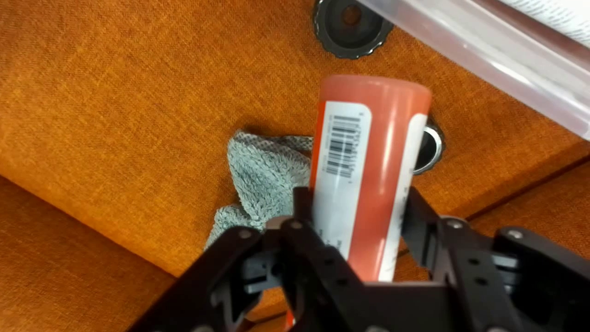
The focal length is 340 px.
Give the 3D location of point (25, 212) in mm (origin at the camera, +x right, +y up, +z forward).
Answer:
(-316, -53, 396)

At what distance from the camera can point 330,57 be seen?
12.00 inches

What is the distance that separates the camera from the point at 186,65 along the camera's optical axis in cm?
31.3

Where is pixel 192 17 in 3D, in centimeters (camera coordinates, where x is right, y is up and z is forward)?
(-8.8, 12.9, 29.1)

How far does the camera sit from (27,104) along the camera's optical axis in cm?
33.3

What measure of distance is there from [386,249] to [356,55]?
18.3 cm

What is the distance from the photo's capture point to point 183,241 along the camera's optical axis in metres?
0.439

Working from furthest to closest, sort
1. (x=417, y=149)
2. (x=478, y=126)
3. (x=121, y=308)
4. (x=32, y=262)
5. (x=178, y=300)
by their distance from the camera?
(x=121, y=308) → (x=32, y=262) → (x=478, y=126) → (x=417, y=149) → (x=178, y=300)

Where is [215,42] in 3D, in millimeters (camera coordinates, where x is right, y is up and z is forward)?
(-71, 112, 301)

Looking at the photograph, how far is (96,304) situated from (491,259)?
1.516 feet

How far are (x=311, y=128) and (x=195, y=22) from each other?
0.469 ft

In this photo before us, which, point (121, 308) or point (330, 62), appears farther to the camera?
point (121, 308)

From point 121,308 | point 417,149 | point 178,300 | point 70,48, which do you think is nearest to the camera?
point 178,300

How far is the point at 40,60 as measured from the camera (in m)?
0.309

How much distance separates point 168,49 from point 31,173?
228 mm

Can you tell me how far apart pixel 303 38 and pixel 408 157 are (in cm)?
19.4

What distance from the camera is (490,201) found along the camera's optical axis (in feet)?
1.280

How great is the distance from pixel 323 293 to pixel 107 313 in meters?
0.444

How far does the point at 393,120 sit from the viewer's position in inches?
5.23

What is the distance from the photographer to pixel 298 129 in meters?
0.344

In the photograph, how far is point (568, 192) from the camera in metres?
0.344

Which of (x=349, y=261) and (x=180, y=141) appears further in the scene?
(x=180, y=141)

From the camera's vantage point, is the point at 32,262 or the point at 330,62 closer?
the point at 330,62
